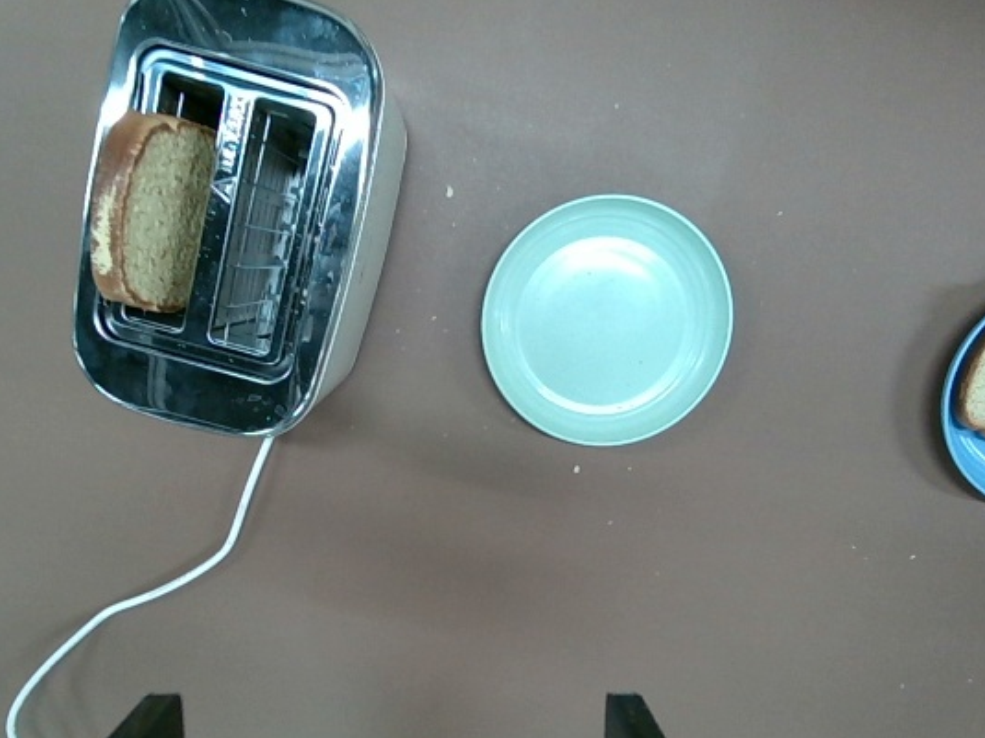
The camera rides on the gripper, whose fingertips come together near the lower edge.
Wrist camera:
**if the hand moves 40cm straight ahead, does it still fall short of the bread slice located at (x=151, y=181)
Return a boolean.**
False

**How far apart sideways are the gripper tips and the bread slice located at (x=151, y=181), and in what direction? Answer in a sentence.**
The left/right displacement of the bread slice located at (x=151, y=181) relative to the tool tip is 141mm to the left.

